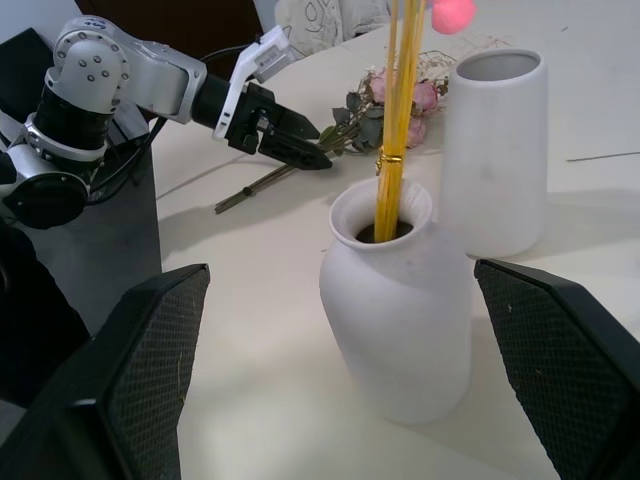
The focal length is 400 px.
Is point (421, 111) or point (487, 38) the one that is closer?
point (421, 111)

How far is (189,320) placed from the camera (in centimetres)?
8.6

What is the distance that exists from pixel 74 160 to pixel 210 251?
0.478ft

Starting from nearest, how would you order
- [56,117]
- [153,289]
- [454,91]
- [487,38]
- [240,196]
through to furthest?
[153,289]
[454,91]
[56,117]
[240,196]
[487,38]

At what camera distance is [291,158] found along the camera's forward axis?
1.310 ft

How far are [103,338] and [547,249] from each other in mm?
314

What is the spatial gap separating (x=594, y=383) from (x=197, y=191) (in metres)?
0.47

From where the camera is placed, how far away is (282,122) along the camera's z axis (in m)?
0.39

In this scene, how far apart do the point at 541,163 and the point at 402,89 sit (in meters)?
0.15

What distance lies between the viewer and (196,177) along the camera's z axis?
1.657 ft

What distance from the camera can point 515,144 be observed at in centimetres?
24.4

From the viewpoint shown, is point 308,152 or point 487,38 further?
point 487,38

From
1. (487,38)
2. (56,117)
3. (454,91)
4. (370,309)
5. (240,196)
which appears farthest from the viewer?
(487,38)

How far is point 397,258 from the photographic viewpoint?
16.7cm

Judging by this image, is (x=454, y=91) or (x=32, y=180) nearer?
(x=454, y=91)

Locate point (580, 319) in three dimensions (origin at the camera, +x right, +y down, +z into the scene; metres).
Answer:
(0.045, 0.013, 0.065)

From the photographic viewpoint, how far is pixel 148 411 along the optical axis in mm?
64

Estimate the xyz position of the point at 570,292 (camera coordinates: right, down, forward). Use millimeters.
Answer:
(47, 10, 72)

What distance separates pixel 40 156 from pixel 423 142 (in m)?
0.37

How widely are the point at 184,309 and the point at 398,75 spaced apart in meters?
0.13

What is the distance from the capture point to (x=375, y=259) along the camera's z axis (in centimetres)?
17.1

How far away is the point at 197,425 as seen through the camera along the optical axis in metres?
0.26

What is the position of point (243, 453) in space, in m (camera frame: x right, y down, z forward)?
(-0.043, 0.133, 0.243)
